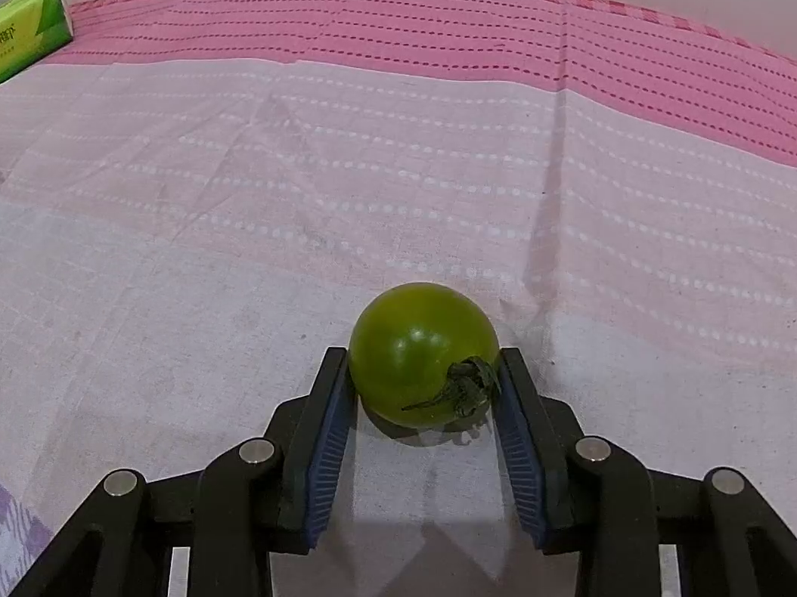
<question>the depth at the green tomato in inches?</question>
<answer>4.0</answer>
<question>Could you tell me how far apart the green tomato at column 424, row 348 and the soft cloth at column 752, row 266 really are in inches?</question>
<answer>5.5</answer>
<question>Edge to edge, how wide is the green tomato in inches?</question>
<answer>1.4</answer>
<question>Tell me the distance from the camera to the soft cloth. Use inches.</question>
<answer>5.9</answer>
